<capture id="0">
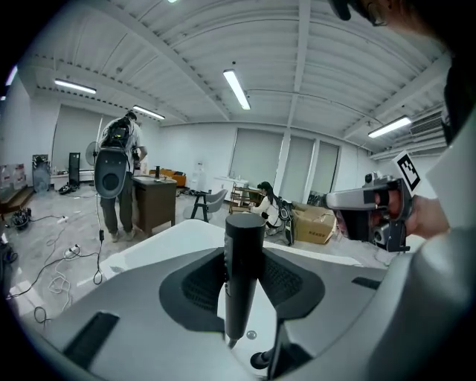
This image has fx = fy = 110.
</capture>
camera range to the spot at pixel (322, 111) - 2.01 meters.
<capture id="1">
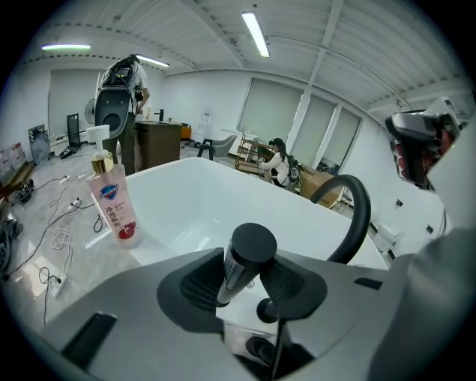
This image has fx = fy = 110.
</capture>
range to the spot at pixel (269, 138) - 3.29 meters.
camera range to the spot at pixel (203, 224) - 0.89 meters.
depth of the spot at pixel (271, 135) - 3.25 meters.
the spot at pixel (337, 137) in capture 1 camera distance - 2.47 meters.
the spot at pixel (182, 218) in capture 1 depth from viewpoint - 0.77 meters.
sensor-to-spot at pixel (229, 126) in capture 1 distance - 3.45 meters.
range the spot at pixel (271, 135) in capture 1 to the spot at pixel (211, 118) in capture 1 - 2.10 meters.
